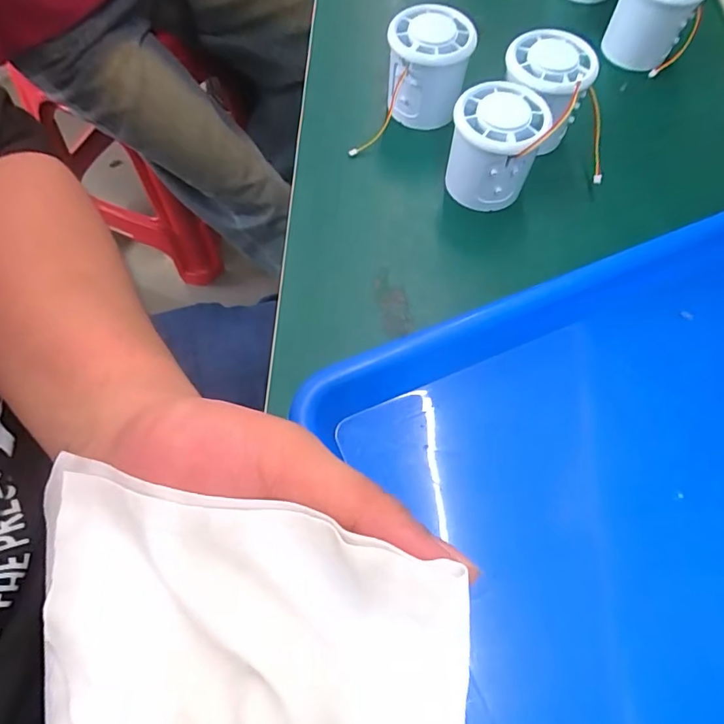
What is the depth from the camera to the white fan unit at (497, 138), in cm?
33.6
